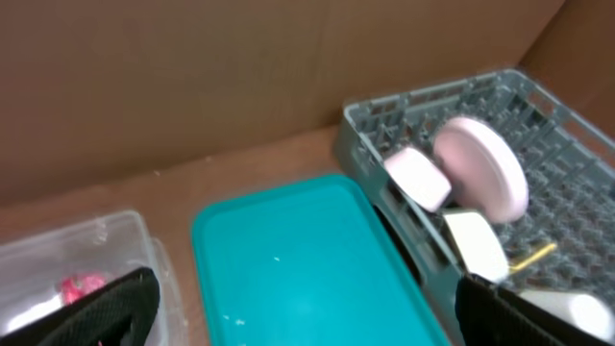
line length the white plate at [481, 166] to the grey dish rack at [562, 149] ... 33.8 centimeters
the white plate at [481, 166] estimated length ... 17.2 centimeters
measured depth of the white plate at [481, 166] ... 45.7 centimeters
